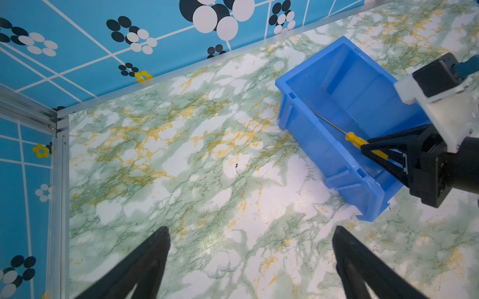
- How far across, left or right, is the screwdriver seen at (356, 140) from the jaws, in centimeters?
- 19.3 centimeters to the right
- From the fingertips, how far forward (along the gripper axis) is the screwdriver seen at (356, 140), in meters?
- 0.199 meters
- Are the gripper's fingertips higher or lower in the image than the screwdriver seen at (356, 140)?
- lower
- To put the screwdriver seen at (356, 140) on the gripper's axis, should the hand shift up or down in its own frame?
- down
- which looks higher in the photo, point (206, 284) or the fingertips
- the fingertips
